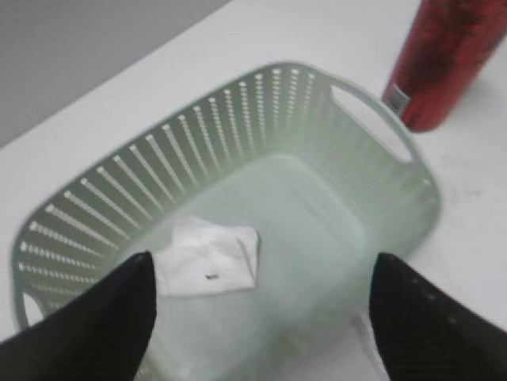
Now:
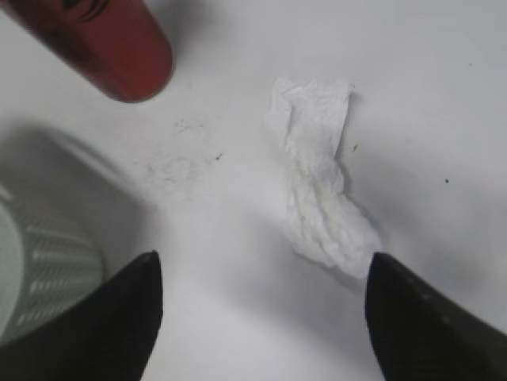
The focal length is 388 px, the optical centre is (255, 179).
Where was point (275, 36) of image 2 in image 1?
out of view
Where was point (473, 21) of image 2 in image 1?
out of view
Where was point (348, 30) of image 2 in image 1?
out of view
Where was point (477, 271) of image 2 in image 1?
out of view
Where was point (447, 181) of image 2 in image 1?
out of view
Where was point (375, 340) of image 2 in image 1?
on the gripper
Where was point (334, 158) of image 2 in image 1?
out of view
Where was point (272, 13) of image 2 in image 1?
out of view
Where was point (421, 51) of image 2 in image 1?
out of view
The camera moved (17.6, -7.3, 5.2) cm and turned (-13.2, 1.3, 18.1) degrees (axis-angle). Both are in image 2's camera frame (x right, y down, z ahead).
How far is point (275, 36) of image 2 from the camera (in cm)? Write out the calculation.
Match in image 1: out of view, so can't triangulate
Depth ≈ 25.5 cm
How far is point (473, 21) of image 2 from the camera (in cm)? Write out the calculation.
Match in image 1: out of view, so can't triangulate
Depth ≈ 24.8 cm
